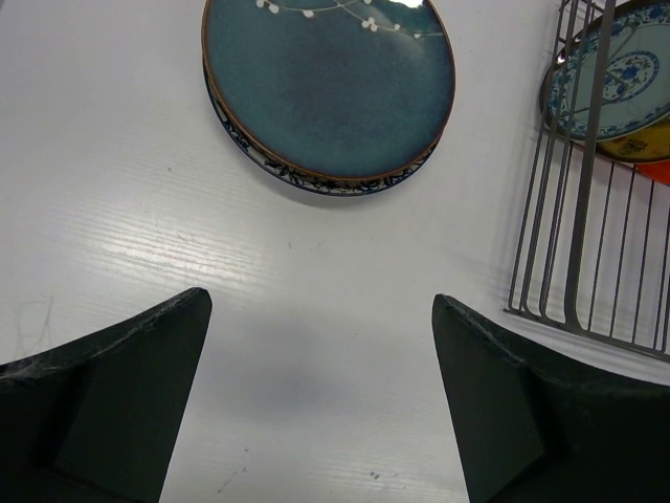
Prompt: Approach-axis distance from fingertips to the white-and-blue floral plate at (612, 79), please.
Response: 30.8 cm

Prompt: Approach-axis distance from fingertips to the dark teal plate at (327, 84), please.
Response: 24.9 cm

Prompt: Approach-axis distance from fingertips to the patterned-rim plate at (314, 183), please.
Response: 16.8 cm

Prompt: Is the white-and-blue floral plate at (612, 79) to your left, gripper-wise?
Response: no

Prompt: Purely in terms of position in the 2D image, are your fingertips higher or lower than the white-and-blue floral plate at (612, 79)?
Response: lower

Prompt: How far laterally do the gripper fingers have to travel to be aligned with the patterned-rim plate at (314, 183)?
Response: left by 1.2 cm

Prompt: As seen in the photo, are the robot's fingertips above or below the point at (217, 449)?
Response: above

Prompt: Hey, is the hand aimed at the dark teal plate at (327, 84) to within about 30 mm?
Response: no

